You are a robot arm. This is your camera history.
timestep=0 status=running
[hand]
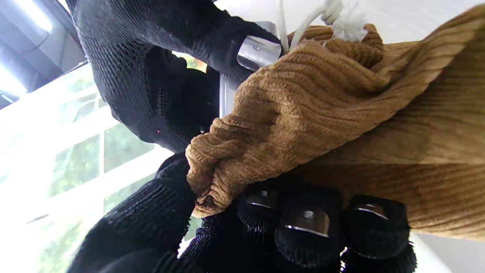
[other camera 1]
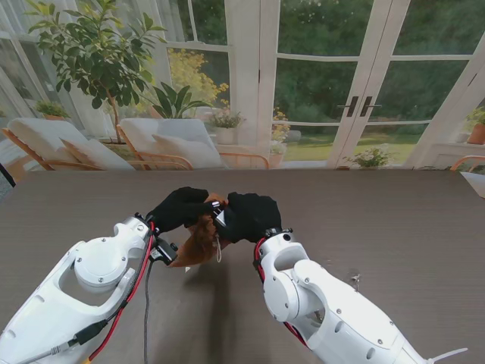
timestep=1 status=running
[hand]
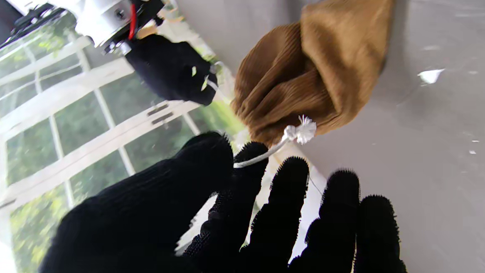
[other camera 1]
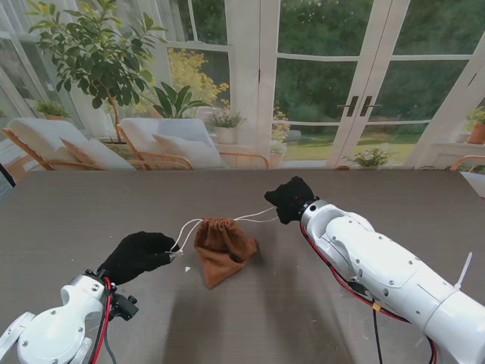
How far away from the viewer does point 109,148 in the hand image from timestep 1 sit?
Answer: 667 millimeters
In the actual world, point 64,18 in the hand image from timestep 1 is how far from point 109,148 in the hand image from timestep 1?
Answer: 792 millimeters
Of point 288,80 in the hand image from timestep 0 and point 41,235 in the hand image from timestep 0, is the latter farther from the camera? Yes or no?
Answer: yes
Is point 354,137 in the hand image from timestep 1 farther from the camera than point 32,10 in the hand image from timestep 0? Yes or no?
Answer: no
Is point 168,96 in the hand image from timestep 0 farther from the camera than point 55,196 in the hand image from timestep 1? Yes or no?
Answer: no
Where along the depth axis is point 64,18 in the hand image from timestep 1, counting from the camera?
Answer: 1043 millimeters
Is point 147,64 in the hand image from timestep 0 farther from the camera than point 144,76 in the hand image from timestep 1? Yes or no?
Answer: no
